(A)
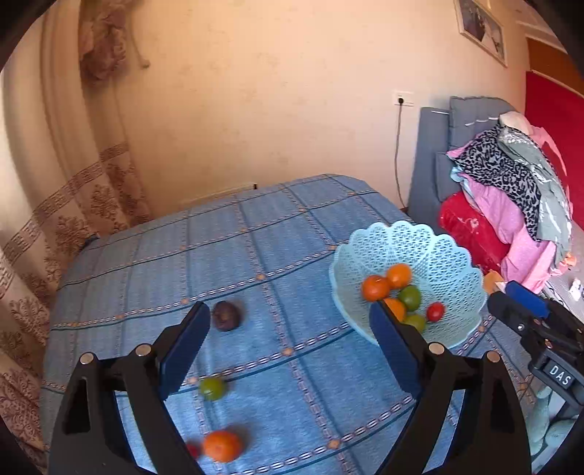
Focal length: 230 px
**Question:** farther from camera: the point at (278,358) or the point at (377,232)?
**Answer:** the point at (377,232)

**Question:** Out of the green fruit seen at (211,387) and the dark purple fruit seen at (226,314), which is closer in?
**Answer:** the green fruit

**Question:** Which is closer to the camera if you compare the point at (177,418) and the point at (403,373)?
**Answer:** the point at (403,373)

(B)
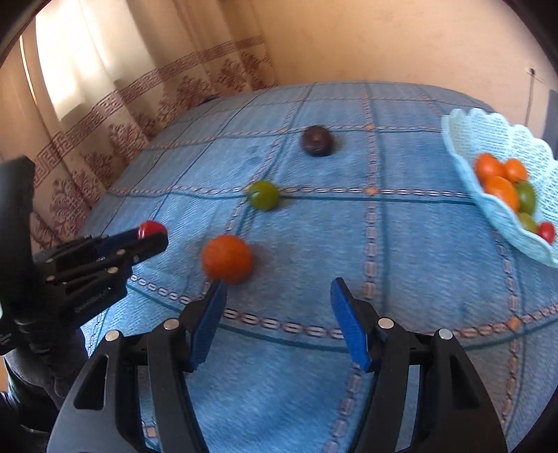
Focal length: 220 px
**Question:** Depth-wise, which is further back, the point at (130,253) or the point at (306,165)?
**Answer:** the point at (306,165)

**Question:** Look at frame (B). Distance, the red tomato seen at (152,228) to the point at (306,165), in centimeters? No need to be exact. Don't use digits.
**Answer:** seventeen centimetres

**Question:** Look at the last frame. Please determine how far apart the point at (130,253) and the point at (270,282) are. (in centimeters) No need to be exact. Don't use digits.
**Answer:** eleven centimetres

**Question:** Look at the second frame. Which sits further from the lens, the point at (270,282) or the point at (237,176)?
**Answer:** the point at (237,176)

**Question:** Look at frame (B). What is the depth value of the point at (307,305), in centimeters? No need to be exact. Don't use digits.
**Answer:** fourteen centimetres

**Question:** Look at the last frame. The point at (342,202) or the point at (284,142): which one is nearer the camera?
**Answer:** the point at (342,202)

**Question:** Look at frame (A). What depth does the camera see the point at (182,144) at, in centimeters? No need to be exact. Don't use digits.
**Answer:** ninety-two centimetres

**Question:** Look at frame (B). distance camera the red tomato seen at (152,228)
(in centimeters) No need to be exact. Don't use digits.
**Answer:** seventeen centimetres

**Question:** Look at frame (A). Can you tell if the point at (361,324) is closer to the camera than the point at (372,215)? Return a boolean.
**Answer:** true

